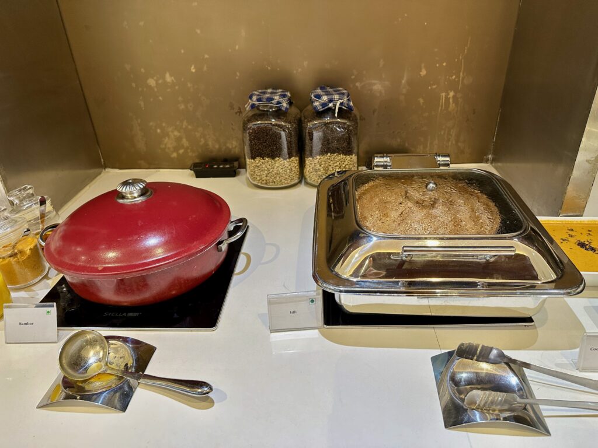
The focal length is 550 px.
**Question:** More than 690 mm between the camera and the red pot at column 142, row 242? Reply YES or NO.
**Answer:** YES

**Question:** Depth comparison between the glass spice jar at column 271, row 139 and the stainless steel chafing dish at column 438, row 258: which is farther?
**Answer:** the glass spice jar

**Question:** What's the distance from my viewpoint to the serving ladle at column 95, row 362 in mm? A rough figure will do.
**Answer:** 842 mm

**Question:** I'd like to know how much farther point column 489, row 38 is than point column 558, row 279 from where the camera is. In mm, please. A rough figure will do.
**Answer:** 489 mm

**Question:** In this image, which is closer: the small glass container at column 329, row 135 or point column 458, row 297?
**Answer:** point column 458, row 297

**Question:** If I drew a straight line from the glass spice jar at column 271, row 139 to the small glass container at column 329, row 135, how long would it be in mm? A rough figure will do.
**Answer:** 134 mm

